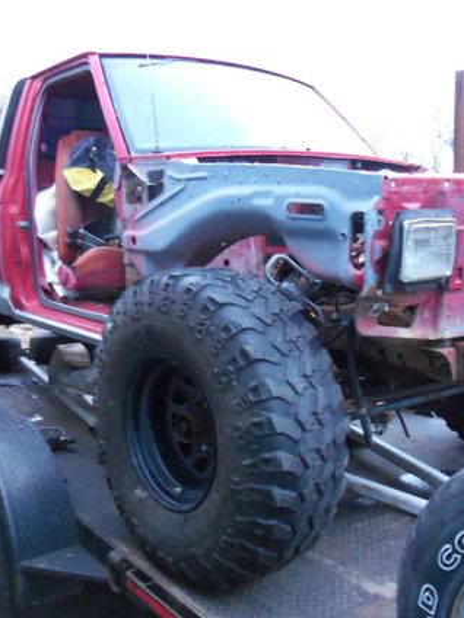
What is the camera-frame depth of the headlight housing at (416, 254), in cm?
160.0
